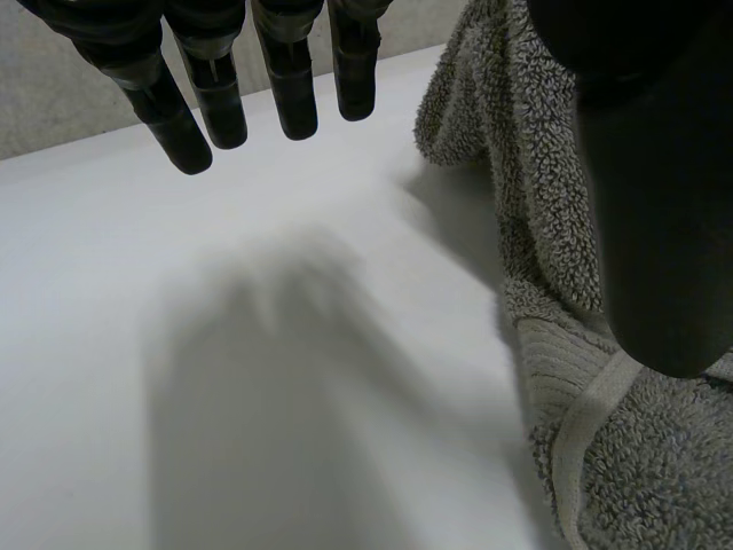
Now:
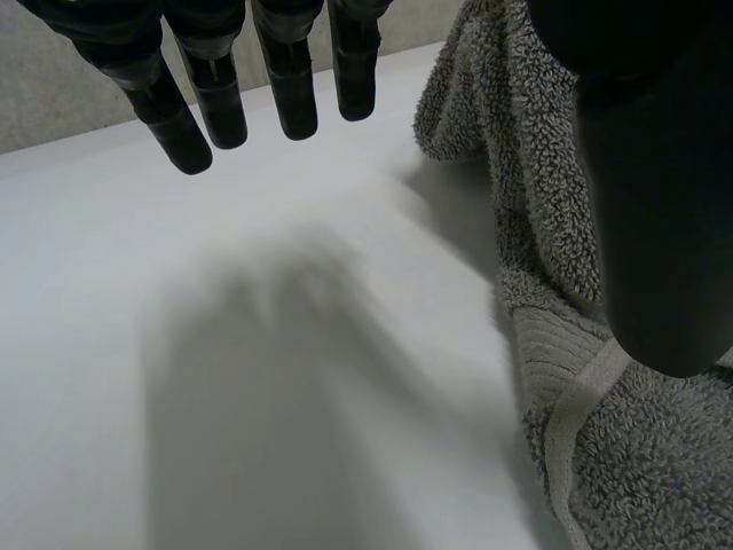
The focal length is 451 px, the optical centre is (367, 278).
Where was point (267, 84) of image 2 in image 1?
[266, 87]
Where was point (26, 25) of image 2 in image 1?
[24, 31]
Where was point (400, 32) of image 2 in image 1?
[398, 35]
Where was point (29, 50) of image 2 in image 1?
[26, 57]
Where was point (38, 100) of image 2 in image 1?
[36, 106]
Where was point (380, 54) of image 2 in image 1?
[380, 56]
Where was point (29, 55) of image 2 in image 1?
[27, 61]
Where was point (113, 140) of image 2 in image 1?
[112, 145]
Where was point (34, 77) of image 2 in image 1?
[32, 83]
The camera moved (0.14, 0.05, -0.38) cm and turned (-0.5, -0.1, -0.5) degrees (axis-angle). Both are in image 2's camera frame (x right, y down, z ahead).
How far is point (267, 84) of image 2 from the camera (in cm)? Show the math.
Same point in image 1: (266, 87)
Lens distortion: small
With the camera's turn undone = (266, 87) rotated by (0.5, 0.1, 0.5) degrees = (268, 82)
Disparity in y = 82 − 84 = -2 px, too small to triangulate
Estimated depth ≈ 68.0 cm
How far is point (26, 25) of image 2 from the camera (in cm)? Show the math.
Same point in image 1: (24, 31)
Lens distortion: small
With the camera's turn undone = (24, 31) rotated by (0.5, 0.1, 0.5) degrees = (26, 23)
Disparity in y = 23 − 25 = -2 px, too small to triangulate
Estimated depth ≈ 53.0 cm
